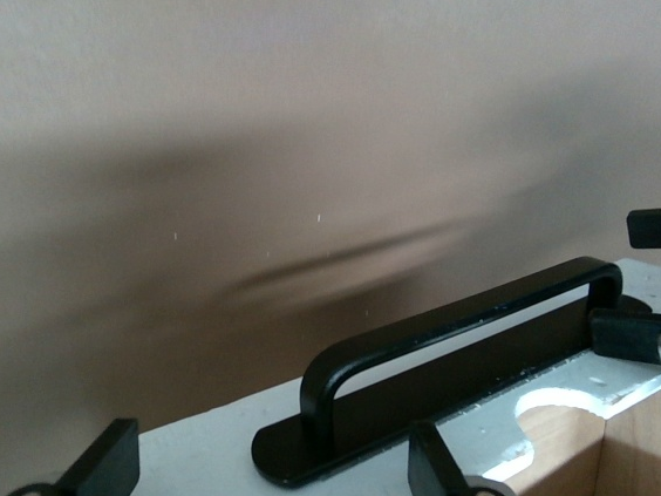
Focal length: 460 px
(1) What do the fingertips have to move, sideways, up/down and forward/back, to reach the handle at (x=354, y=355)?
a. 29mm to the left, 26mm down, 4mm forward
b. 29mm to the right, 26mm down, 4mm forward
c. 29mm to the left, 26mm up, 4mm forward
d. 29mm to the right, 26mm up, 4mm forward
Solution: d
